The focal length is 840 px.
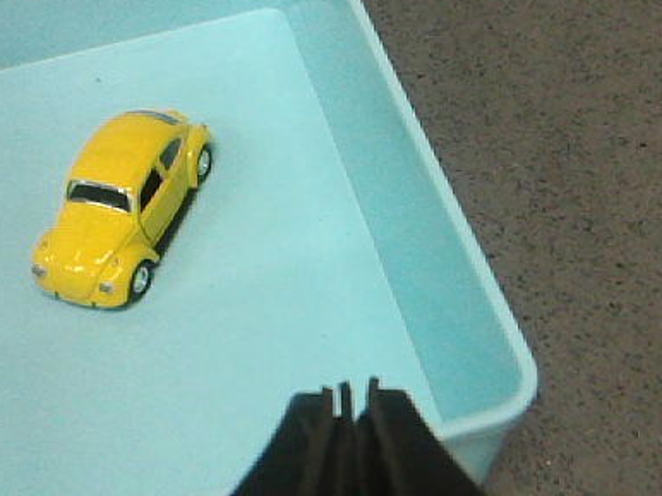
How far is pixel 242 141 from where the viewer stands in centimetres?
41.8

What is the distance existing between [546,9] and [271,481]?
1.382 feet

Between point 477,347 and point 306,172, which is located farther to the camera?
point 306,172

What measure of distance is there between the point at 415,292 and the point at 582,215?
0.11 m

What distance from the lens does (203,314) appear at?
1.180 ft

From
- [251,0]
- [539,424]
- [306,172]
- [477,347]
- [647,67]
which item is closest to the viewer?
[477,347]

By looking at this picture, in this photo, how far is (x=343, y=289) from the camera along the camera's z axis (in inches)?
14.23

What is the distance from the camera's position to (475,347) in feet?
0.84

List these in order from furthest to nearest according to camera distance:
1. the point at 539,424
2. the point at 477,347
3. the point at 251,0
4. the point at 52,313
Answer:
the point at 251,0 > the point at 52,313 > the point at 539,424 > the point at 477,347

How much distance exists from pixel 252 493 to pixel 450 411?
226mm

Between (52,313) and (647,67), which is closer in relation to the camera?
(52,313)

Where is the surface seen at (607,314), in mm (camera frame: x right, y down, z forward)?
(115, 28, 346)

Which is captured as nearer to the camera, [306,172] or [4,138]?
[306,172]

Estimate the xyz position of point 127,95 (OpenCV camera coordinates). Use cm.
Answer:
(-10.6, -8.0, 44.4)

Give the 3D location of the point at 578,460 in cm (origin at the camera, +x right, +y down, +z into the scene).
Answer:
(9.2, 7.9, 31.1)

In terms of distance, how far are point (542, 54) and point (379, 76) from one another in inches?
7.07

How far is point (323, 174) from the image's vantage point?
0.40 metres

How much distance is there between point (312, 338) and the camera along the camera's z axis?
34.9 centimetres

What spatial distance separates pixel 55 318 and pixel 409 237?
16.1cm

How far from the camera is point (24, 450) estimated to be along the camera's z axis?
1.080 feet

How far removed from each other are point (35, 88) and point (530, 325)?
287 millimetres

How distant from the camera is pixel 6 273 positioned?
38.1cm

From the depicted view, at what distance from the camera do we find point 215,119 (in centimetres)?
43.0
